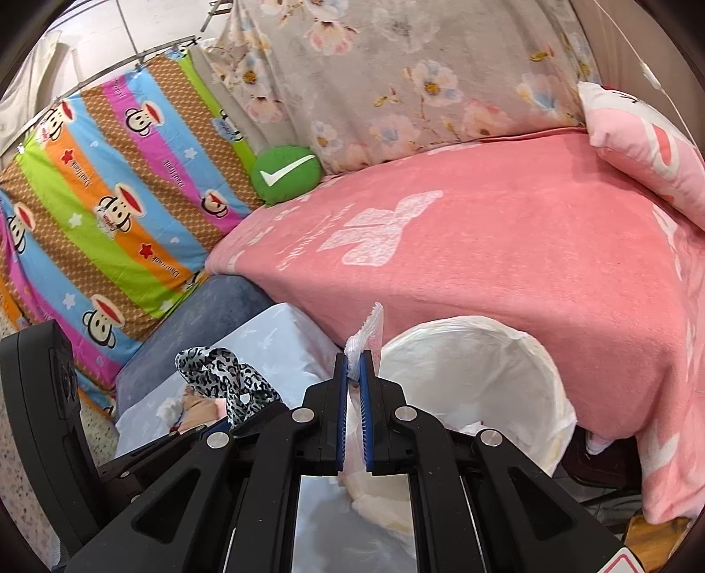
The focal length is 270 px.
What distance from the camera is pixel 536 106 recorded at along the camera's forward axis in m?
0.500

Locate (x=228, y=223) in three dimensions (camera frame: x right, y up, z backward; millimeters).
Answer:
(-597, 346, -1165)

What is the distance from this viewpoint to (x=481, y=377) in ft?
1.142

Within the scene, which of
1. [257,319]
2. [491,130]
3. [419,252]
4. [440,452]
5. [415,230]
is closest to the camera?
[440,452]

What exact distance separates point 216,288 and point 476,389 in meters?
0.927

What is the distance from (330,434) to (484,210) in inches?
18.36

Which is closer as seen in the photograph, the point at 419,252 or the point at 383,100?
the point at 419,252

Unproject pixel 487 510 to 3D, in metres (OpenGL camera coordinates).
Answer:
(0.034, -0.054, -0.047)

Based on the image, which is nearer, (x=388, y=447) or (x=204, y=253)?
(x=388, y=447)

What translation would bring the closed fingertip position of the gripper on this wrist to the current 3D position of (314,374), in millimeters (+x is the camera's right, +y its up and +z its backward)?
(-61, -80, -267)

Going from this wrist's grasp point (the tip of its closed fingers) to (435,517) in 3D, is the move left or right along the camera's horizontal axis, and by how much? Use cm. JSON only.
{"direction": "right", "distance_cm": 1.6}

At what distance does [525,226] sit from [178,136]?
1.323 meters

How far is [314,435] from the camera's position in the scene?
74 millimetres

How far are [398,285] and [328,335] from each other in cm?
30.7

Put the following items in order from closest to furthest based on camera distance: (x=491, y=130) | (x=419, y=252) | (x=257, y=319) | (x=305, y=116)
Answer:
(x=419, y=252)
(x=257, y=319)
(x=491, y=130)
(x=305, y=116)

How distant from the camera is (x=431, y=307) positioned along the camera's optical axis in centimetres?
36.8

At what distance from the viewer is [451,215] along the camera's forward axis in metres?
0.466

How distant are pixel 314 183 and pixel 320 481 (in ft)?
4.055

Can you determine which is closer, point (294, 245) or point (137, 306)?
point (294, 245)

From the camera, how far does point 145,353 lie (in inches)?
32.56

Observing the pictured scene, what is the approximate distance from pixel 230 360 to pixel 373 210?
1.842 feet

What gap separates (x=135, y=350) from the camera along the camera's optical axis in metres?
0.880

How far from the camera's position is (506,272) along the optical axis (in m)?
0.306

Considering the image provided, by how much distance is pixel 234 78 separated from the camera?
2.880 feet

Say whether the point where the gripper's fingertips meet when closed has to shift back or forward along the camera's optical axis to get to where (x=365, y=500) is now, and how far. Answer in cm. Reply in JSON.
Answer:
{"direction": "forward", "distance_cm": 6.9}

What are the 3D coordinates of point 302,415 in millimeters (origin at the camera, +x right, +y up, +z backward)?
(-16, -36, -77)

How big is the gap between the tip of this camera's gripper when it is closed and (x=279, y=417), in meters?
0.058
